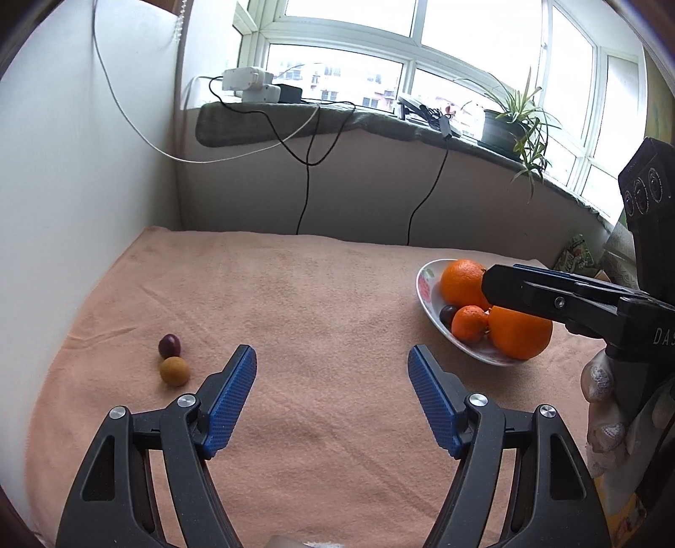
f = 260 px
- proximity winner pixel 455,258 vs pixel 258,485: pixel 258,485
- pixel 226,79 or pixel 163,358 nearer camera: pixel 163,358
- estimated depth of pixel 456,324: 24 cm
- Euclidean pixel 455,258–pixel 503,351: 23 cm
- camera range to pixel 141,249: 30 cm
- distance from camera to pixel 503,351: 21 cm
